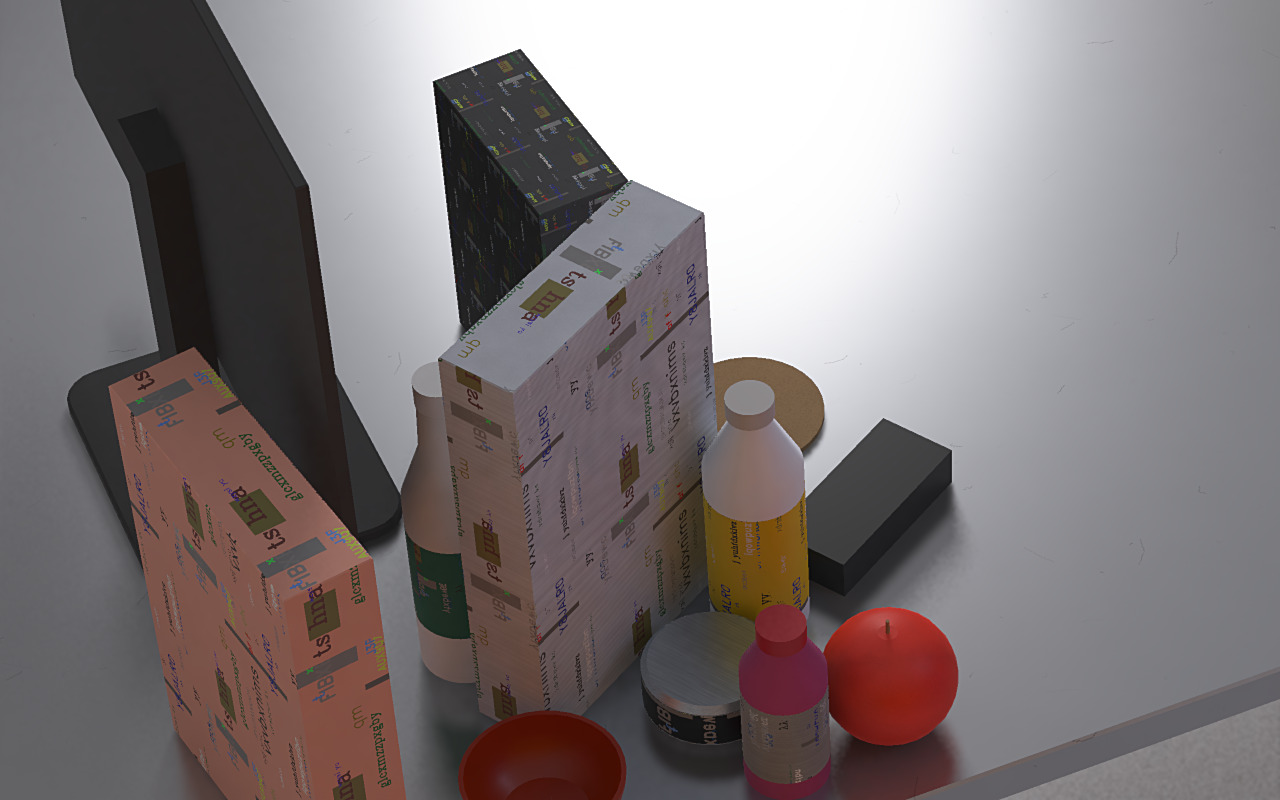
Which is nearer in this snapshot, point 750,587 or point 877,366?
point 750,587

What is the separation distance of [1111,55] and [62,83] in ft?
2.444

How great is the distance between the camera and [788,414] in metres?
2.865

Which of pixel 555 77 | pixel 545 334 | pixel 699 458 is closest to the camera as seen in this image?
pixel 545 334

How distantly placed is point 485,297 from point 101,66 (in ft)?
0.949

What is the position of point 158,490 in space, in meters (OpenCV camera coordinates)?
(-0.272, 0.051, 2.499)

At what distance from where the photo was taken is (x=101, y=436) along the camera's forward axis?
113.23 inches

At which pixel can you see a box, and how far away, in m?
[254, 598], 2.419 m

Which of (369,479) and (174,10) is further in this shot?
(369,479)

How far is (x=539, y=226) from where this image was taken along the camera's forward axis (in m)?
2.712

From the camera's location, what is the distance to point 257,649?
8.062 ft

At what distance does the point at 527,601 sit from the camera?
258.8 centimetres

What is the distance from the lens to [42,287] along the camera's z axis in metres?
2.997

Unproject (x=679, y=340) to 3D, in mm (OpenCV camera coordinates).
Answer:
(23, -35, 2604)

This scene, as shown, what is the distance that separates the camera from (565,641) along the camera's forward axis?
2637mm

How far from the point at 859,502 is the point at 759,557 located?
0.401 ft

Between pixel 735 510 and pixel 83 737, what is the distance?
425 millimetres

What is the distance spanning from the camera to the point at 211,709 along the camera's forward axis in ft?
8.539
